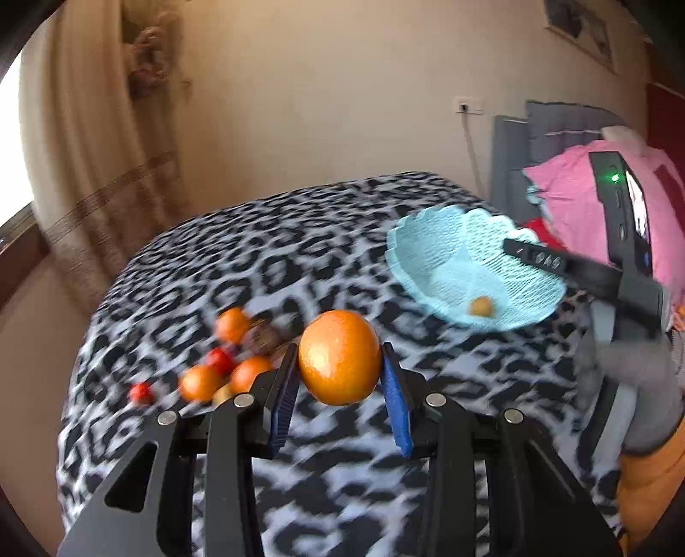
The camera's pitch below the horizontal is 40°.
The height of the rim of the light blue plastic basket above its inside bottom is 5.3 centimeters.
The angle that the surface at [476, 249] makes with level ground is 36°.
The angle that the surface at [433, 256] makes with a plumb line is 54°.
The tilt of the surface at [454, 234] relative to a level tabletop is 48°.
